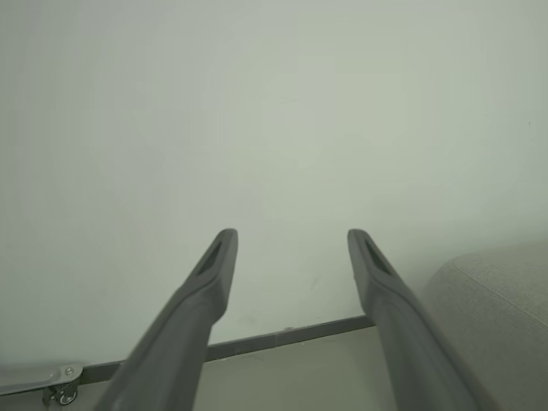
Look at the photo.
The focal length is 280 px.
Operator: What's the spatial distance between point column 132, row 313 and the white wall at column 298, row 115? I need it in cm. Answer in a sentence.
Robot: Point column 132, row 313 and the white wall at column 298, row 115 are 55.5 cm apart.
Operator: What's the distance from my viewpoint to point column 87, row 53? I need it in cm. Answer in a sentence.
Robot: The image puts point column 87, row 53 at a depth of 46.1 cm.
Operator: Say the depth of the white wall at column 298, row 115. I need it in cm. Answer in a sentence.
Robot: From the look of it, the white wall at column 298, row 115 is 56.2 cm from the camera.
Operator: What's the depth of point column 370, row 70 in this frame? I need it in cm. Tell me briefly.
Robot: Point column 370, row 70 sits 55.6 cm from the camera.
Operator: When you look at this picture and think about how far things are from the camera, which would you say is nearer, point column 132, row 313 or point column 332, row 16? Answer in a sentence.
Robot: Checking point column 132, row 313 against point column 332, row 16, the one with less depth is point column 332, row 16.
